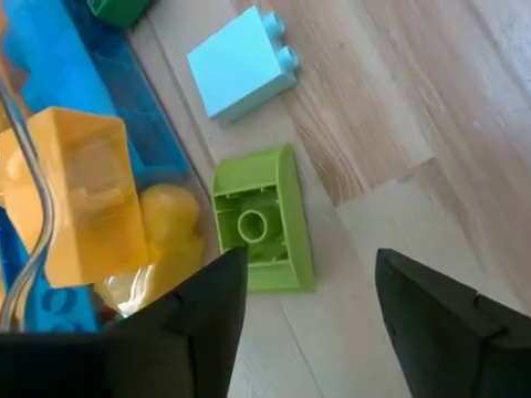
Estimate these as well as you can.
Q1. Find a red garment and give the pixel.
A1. no red garment in this image

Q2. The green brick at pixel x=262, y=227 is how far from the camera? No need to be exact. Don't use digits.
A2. fifteen centimetres

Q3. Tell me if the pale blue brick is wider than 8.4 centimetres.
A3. no

